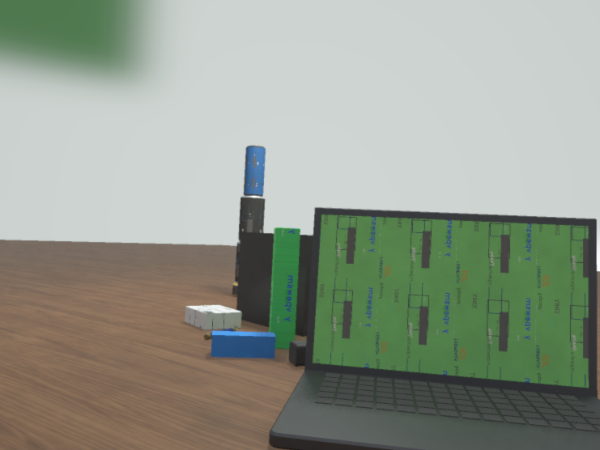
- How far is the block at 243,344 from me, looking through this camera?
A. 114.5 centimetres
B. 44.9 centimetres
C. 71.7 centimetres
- C
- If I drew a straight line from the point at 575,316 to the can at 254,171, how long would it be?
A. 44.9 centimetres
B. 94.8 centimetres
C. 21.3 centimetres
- B
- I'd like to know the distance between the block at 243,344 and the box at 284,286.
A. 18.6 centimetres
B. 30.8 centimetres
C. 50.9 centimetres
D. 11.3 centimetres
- D
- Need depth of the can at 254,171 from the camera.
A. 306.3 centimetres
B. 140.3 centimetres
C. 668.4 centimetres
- B
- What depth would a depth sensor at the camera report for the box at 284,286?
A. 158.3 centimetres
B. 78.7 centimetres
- B
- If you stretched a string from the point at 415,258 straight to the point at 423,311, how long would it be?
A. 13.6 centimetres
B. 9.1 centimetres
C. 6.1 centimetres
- C
